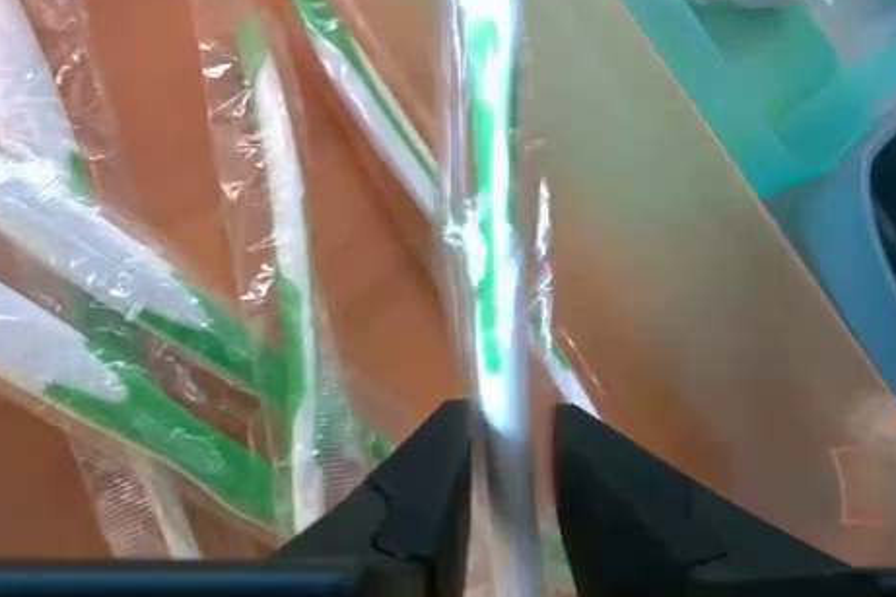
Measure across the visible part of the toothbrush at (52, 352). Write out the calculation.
True size ≈ 1.3 cm
Endpoints: (29, 393), (67, 327)
Apparent size = √((67 - 29)² + (393 - 327)²) = 76 px
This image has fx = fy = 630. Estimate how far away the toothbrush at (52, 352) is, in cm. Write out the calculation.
Depth = focal length · true size / apparent size = 630 · 1.3 / 76 = 10.8 cm
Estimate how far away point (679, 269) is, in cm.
16.6
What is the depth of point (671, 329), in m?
0.176
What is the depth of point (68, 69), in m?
0.132
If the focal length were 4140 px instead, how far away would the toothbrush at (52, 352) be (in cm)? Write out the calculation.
Depth = focal length · true size / apparent size = 4140 · 1.3 / 76 = 70.8 cm
